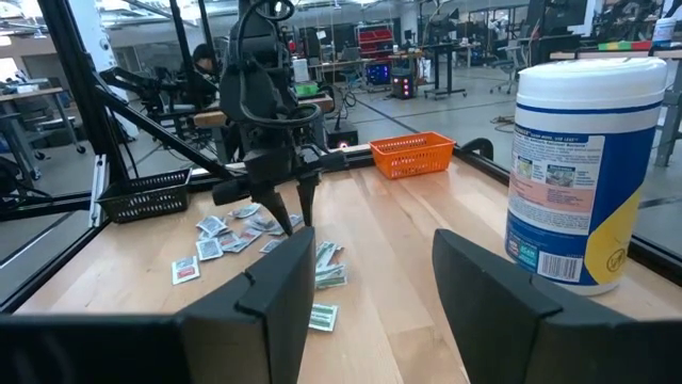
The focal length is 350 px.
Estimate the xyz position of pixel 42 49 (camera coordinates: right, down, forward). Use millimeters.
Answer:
(-3960, -1893, 4554)

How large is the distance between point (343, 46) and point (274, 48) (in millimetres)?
4348

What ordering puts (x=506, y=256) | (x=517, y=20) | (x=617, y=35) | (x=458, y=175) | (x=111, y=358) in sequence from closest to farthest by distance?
(x=111, y=358)
(x=506, y=256)
(x=458, y=175)
(x=617, y=35)
(x=517, y=20)

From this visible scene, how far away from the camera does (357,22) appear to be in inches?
173.36

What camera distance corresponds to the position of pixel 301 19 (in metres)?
4.215

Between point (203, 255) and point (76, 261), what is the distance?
0.198 m

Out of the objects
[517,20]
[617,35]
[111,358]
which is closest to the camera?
[111,358]

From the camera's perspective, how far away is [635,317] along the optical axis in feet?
1.038

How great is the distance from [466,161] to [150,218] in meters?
0.634

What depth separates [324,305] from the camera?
1.191 feet

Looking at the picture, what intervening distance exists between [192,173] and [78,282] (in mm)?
313

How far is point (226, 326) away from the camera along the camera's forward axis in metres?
0.046

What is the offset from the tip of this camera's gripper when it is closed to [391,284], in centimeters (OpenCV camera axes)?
(4.7, 8.4, 27.6)

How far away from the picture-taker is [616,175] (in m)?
0.291

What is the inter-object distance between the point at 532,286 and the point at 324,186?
630 mm

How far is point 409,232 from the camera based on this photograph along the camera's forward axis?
0.488 metres

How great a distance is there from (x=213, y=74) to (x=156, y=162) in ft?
3.332

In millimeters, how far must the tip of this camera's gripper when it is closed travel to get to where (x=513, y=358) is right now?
51

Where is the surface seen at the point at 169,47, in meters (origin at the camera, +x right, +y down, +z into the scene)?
(-2.237, -1.901, 4.516)

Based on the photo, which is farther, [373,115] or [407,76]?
[407,76]

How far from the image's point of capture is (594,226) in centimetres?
31.3

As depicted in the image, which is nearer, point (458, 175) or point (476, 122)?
point (458, 175)

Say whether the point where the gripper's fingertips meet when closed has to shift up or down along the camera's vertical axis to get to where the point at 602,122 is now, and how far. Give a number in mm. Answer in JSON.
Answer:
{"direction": "up", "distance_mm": 75}

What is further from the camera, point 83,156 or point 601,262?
point 83,156

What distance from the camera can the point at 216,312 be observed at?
2.31 inches

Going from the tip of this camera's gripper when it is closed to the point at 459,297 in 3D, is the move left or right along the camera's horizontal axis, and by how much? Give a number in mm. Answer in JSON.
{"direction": "right", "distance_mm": 19}

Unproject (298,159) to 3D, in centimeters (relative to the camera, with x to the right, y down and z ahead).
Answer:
(-5.4, -4.3, 45.3)
